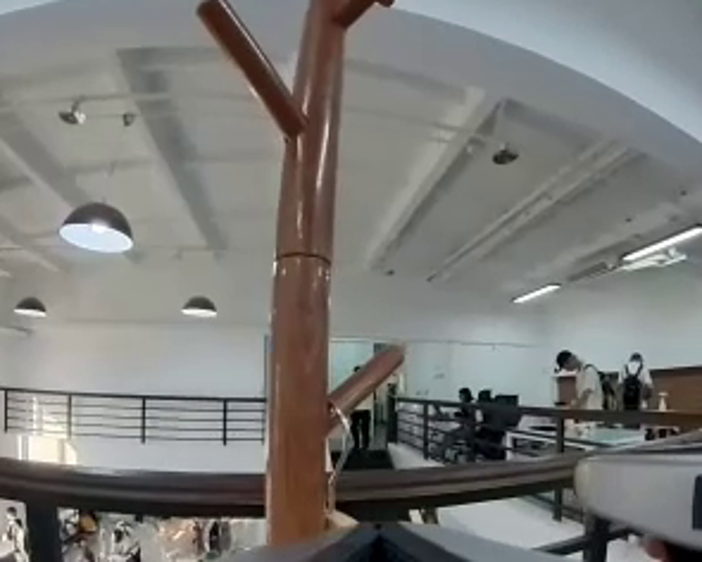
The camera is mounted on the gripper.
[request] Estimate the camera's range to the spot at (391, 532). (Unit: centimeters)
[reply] 8.9 centimeters
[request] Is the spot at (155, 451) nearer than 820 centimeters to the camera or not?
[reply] Yes
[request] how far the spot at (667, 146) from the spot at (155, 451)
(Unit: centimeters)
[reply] 677.7 centimeters
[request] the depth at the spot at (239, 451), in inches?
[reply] 206.4 inches
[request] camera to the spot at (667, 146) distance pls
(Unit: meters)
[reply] 1.235 meters
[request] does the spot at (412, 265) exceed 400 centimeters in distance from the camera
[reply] Yes
